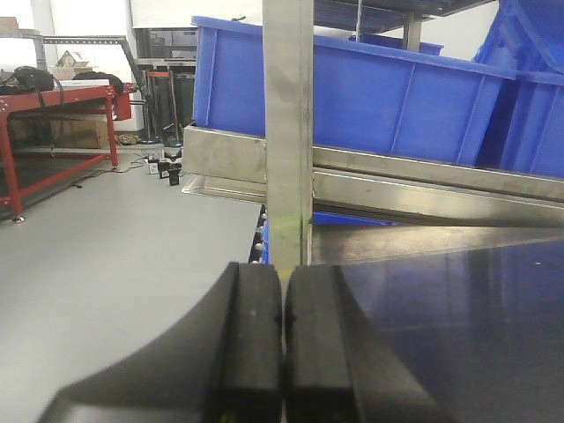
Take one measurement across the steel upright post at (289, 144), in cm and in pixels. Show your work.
Actual span ~ 6.3 cm
Endpoints: (266, 144), (312, 144)
Apparent span = 312 - 266 = 46 px
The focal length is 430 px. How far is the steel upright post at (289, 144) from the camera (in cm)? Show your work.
Depth = focal length * actual span / apparent span = 430 * 6.3 / 46 = 58.9 cm
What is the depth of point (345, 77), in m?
0.650
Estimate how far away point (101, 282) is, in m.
1.922
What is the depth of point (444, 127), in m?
0.664
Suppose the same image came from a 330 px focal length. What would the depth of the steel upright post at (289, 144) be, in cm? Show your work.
Depth = focal length * actual span / apparent span = 330 * 6.3 / 46 = 45.2 cm
